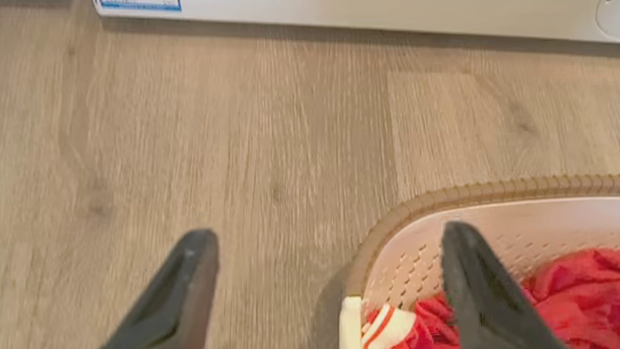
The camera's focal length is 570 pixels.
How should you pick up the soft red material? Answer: Pinch a raised fold of the fabric between the fingers and lift it straight up so it doesn't snag on the rim.
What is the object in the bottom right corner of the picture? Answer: It's a plastic laundry-style basket with small holes in its sides and a tan rim.
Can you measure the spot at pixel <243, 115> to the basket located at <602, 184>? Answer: 29.6 cm.
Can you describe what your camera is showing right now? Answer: I'm looking down at a wood-grain floor, with my two dark gripper fingers reaching in from the bottom of the view. At the lower right is a perforated plastic basket with a tan rim, holding red fabric with a bit of white. Along the top is the edge of a white object with a blue and white label near its left end.
